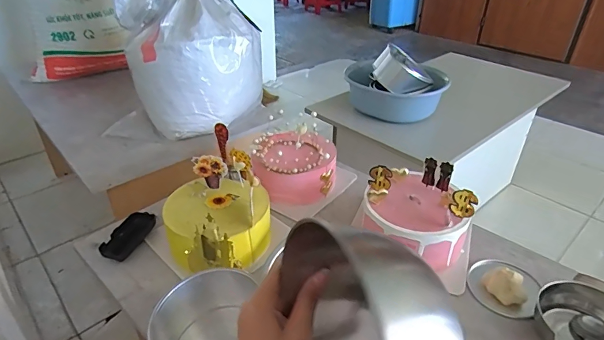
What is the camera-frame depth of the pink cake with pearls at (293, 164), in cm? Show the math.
Edge pixels: (260, 180), (336, 147)
True span parallel to the image plane: about 17.6 cm
Apparent span = sqrt((336 - 260)^2 + (180 - 147)^2) = 83 px
Focal length: about 390 px
Distance from the camera = focal length * true span / apparent span = 390 * 17.6 / 83 = 82.7 cm
